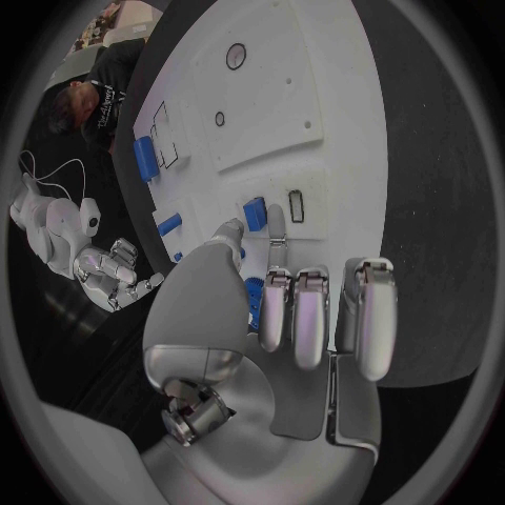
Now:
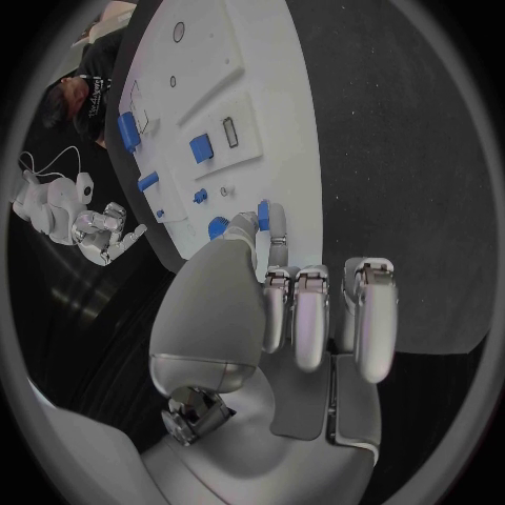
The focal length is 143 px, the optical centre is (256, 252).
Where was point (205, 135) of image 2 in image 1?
[261, 198]
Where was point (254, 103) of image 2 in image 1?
[327, 182]
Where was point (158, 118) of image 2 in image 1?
[189, 154]
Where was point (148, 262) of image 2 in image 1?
hidden
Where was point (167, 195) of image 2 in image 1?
[191, 242]
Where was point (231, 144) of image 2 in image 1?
[295, 219]
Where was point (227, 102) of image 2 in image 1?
[299, 173]
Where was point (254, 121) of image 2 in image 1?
[325, 202]
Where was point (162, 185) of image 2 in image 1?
[185, 230]
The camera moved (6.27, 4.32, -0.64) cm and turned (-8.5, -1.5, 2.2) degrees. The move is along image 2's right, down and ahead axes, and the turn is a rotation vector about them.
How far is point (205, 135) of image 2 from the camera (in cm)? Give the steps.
In image 1: (261, 198)
Lens distortion: too large to triangulate
Depth by eye ≈ 13.2 cm
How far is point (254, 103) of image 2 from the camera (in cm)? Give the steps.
In image 1: (327, 182)
Lens distortion: too large to triangulate
Depth by eye ≈ 10.4 cm
